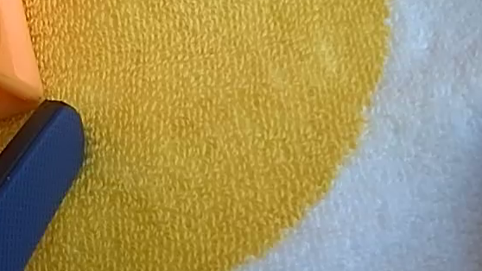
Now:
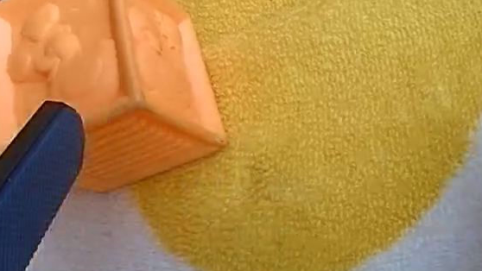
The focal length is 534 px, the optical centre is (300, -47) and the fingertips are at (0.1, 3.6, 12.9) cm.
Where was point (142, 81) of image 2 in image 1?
out of view
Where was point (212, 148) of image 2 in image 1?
[25, 106]
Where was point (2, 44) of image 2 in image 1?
out of view
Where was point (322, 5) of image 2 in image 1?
out of view
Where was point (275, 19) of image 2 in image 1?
out of view
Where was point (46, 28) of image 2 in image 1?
out of view
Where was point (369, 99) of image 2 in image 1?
[231, 55]
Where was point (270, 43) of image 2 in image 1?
out of view
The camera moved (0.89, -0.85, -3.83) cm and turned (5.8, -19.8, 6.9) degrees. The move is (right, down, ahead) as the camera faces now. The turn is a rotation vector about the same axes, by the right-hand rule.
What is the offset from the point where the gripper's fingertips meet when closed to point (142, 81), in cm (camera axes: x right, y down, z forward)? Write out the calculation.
In image 1: out of view, so can't triangulate
Depth by eye ≈ 12.9 cm
Right of the camera ≈ -4.0 cm
Down from the camera ≈ 3.2 cm
Offset = (right, down, depth) - fingertips = (-4.0, 3.2, 12.9) - (0.1, 3.6, 12.9) = (-4.1, -0.4, 0.0) cm
If I closed now, would that point be between the fingertips? maybe
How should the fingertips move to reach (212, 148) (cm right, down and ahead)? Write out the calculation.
In image 1: (25, 106)
Lens distortion: too large to triangulate
Depth by eye ≈ 15.7 cm
Right of the camera ≈ -2.8 cm
Down from the camera ≈ 6.1 cm
Offset = (right, down, depth) - fingertips = (-2.8, 6.1, 15.7) - (0.1, 3.6, 12.9) = (-2.9, 2.5, 2.8) cm
If I closed now, would that point be between the fingertips? no
